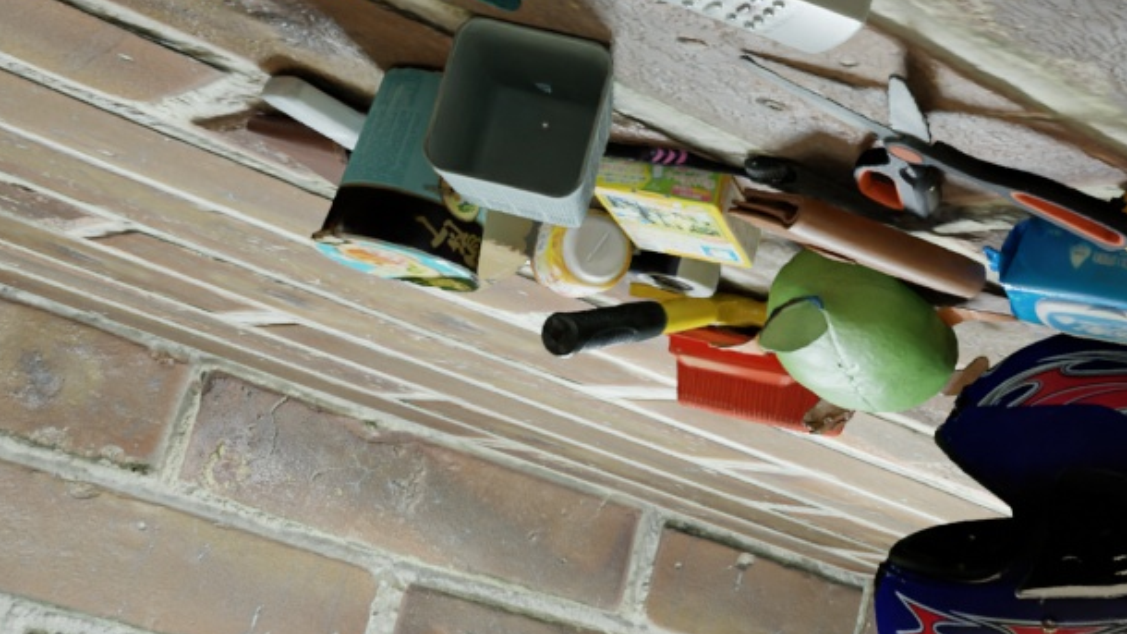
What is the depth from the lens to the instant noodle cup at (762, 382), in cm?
144.9
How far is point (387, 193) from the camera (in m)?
1.00
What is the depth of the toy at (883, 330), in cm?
123.1
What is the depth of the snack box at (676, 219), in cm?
113.8
